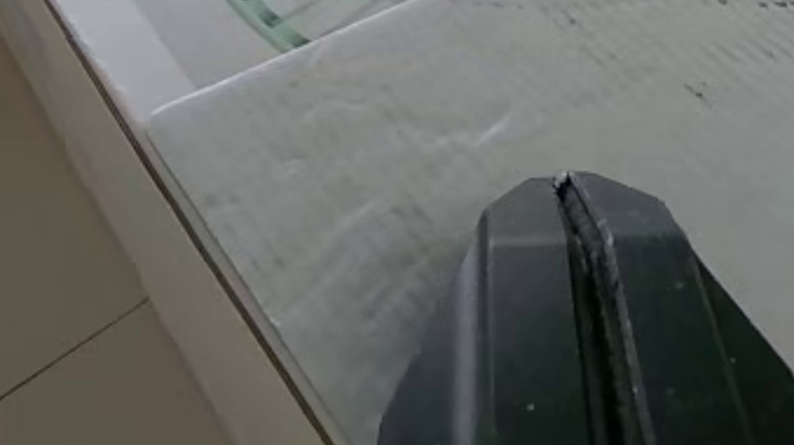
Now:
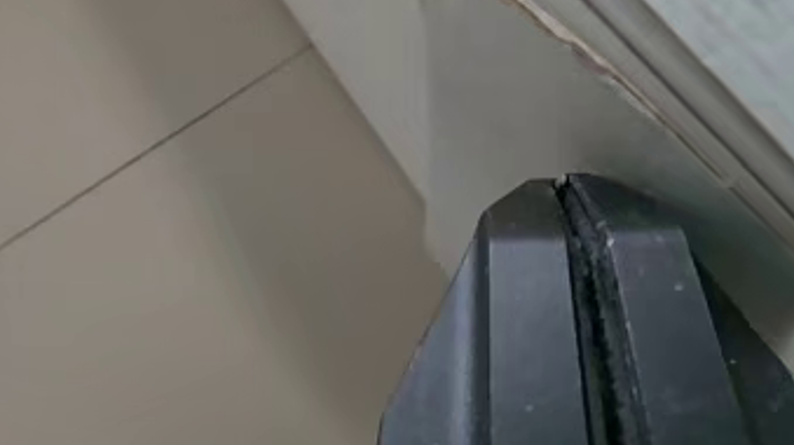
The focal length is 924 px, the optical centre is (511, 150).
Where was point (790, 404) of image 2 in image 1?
on the gripper
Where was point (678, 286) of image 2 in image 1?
on the gripper
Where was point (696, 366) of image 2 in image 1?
on the gripper
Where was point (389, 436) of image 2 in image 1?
on the gripper
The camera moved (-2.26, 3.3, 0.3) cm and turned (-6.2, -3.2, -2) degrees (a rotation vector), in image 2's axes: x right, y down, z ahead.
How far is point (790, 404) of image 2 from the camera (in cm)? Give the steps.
Match in image 1: it moves with the camera, so can't triangulate
Depth ≈ 6.9 cm
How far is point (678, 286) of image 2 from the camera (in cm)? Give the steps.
Match in image 1: it moves with the camera, so can't triangulate
Depth ≈ 7.9 cm
